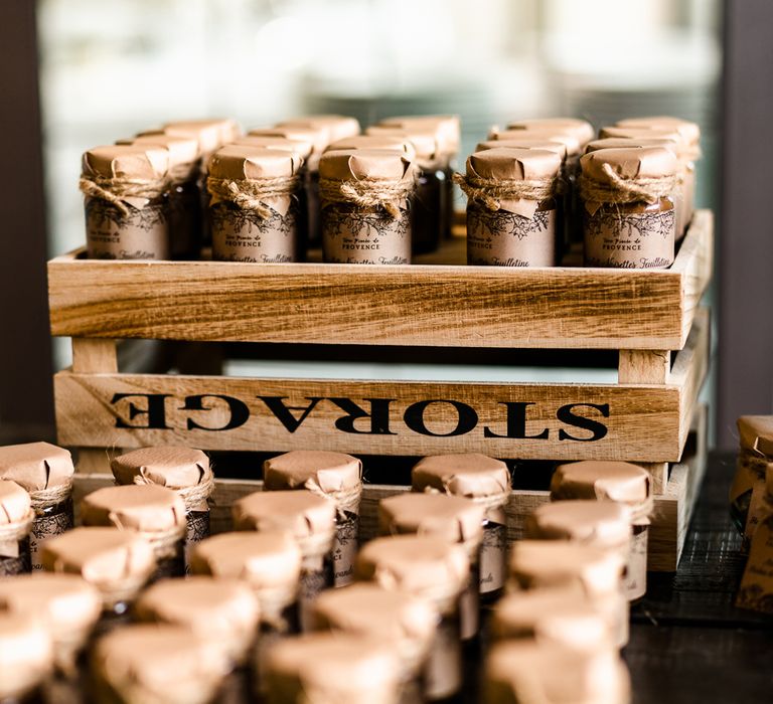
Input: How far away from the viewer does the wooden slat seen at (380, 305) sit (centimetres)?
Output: About 98.6 centimetres.
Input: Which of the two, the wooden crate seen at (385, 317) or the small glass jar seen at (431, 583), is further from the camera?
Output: The wooden crate.
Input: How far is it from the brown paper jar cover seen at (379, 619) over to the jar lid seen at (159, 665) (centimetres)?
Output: About 8.8 centimetres.
